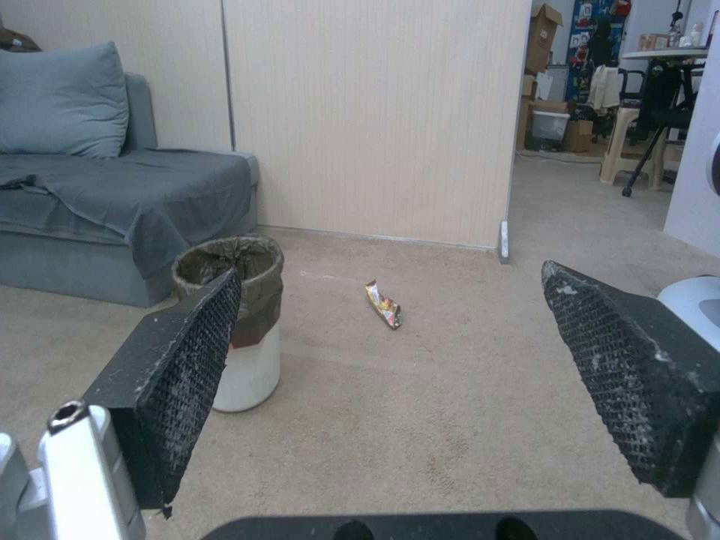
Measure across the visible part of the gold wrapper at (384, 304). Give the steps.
Physical size ≈ 18.0 cm
Edge pixels: (366, 284), (400, 323)
Size in the image = √((400 − 366)² + (323 − 284)²) = 52 px
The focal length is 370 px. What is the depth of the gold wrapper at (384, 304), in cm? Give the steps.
Depth = focal length × physical size ÷ size in the image = 370 × 18.0 ÷ 52 = 128.1 cm
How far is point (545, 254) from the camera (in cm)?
167.0
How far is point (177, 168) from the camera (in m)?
1.490
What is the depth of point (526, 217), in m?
2.104
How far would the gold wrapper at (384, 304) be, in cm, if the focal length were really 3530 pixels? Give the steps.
Depth = focal length × physical size ÷ size in the image = 3530 × 18.0 ÷ 52 = 1221.9 cm
